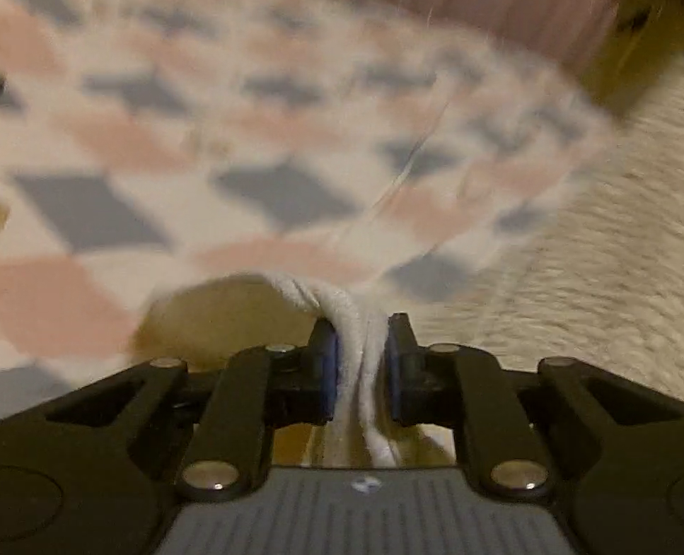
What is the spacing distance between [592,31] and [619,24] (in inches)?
5.78

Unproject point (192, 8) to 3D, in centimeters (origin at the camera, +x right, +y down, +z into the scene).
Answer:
(-30.9, -52.8, 93.0)

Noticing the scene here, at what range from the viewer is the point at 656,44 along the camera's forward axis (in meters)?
1.886

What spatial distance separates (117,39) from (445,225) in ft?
2.047

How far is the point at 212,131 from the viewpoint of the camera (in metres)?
0.727

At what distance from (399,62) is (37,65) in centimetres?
76.8

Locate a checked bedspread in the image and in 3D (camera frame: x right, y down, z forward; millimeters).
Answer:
(108, 142), at (-306, -166, 623)

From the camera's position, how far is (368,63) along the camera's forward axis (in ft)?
3.419

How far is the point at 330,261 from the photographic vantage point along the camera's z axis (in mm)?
655

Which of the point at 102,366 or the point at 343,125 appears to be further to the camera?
the point at 343,125

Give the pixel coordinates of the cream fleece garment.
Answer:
(646, 255)

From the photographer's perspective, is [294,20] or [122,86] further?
[294,20]

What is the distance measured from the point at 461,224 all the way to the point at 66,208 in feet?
1.856

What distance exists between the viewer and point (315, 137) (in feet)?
2.644

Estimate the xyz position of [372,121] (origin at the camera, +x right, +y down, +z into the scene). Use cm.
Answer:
(5.3, -27.4, 89.9)

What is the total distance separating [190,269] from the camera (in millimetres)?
571

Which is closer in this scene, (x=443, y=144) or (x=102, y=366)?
(x=102, y=366)

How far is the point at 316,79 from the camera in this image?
0.924 m

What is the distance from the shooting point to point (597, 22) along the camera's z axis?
1868mm
